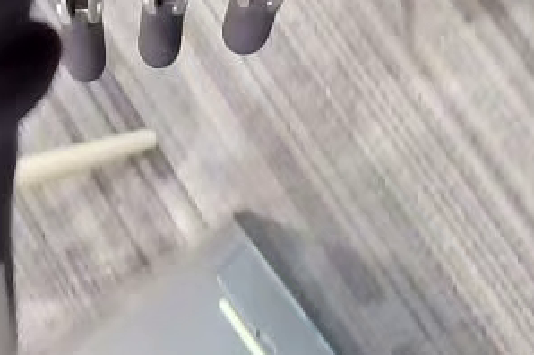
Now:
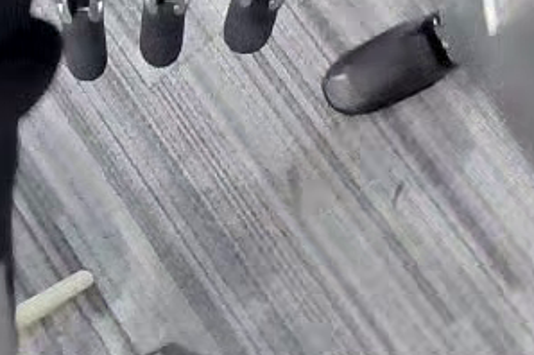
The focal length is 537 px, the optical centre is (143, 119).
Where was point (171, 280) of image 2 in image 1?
[244, 135]
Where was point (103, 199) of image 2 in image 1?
hidden
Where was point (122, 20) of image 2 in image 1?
out of view
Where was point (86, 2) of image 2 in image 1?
on the gripper
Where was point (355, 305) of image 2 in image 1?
[478, 156]
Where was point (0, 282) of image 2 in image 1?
on the gripper
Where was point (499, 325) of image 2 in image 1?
out of view
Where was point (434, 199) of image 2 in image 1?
out of view
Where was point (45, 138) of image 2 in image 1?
out of view
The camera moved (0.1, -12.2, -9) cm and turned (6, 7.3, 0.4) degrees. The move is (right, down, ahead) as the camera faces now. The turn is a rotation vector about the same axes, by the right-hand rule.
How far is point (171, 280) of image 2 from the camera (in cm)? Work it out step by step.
Same point in image 1: (244, 135)
Lens distortion: small
Without the rotation = (244, 135) rotated by (-6, -7.3, -0.4) degrees = (175, 191)
Parallax in y = 191 - 280 = -89 px
Pixels from centre = 191 - 119 = 72 px
Depth = (focal length × move down - pixels from centre × move ahead) / parallax = (537 × (-12.2) - 72 × (-9)) / (-89) = (-6551.4 - (-648)) / (-89) = -5903.4 / (-89) = 66.3 cm
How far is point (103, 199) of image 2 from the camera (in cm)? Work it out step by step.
Same point in image 1: hidden, so can't triangulate
Depth by eye ≈ 68.9 cm
